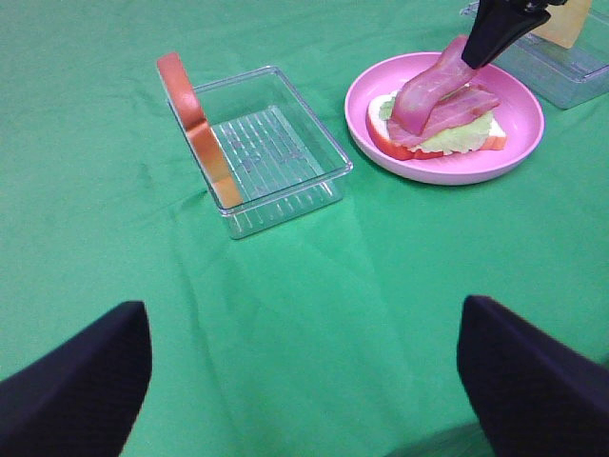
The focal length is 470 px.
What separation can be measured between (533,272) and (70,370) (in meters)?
0.410

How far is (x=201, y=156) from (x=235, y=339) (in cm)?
15.7

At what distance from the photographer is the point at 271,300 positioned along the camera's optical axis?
15.86 inches

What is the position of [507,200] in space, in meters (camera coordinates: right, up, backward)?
(0.203, 0.007, -0.467)

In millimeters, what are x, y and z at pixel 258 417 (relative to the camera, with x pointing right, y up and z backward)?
(-32, -151, -342)

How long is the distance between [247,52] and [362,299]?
41.0 cm

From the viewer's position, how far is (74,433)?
0.084m

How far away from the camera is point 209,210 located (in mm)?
471

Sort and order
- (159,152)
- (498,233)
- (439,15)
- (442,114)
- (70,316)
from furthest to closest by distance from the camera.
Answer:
(439,15)
(159,152)
(442,114)
(498,233)
(70,316)

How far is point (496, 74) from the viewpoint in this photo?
0.558 m

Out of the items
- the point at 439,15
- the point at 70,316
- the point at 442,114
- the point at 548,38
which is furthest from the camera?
the point at 439,15

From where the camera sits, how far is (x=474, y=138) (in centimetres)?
49.3

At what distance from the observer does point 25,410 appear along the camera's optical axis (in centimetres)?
7.2

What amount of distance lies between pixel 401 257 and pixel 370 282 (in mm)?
39

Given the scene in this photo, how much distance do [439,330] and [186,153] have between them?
322 mm

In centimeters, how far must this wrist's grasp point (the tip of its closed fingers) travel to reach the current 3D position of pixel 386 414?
25.7

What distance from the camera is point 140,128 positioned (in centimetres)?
55.8

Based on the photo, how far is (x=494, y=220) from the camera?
452 millimetres

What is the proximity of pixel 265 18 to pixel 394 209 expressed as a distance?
0.413m

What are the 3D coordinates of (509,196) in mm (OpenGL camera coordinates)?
(206, 11, -471)

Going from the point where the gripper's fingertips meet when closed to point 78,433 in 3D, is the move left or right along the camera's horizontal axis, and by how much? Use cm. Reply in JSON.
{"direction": "left", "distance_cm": 4.0}

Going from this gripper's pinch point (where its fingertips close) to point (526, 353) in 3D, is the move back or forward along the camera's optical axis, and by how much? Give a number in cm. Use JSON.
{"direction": "back", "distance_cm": 3.2}

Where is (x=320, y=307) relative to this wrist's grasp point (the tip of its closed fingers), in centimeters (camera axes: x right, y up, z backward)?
(1.5, -5.3, -27.6)

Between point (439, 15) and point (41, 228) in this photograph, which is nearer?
point (41, 228)

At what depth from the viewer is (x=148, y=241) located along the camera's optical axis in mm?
448

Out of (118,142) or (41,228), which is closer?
(41,228)

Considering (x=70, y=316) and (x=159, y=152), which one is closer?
(x=70, y=316)
